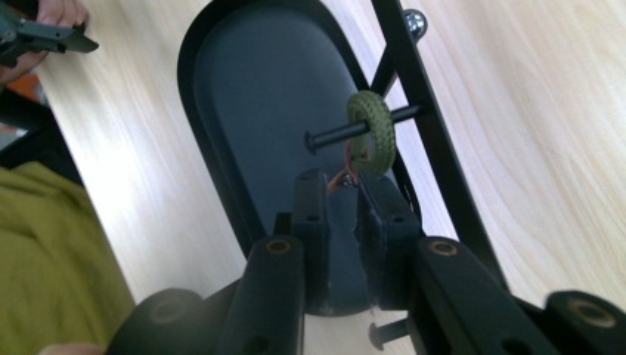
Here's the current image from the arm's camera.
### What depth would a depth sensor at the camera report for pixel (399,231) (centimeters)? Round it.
Approximately 7 cm.

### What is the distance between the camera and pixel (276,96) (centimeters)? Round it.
Approximately 30 cm.

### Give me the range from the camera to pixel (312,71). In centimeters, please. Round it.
Approximately 30 cm.

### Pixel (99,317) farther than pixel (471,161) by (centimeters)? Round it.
Approximately 5 cm.

